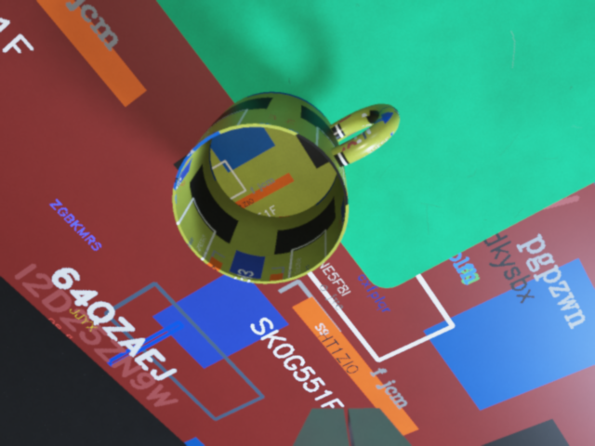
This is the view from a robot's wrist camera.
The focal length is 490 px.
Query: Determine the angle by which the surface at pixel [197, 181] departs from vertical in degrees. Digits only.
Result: 2
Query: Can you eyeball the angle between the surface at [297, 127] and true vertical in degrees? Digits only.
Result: 0
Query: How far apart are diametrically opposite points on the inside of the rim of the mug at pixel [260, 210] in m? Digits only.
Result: 0.08
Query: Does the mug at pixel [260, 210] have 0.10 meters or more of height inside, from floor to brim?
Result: No.
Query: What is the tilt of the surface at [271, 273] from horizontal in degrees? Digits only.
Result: 90
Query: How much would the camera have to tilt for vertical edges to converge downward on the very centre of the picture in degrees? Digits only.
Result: 27
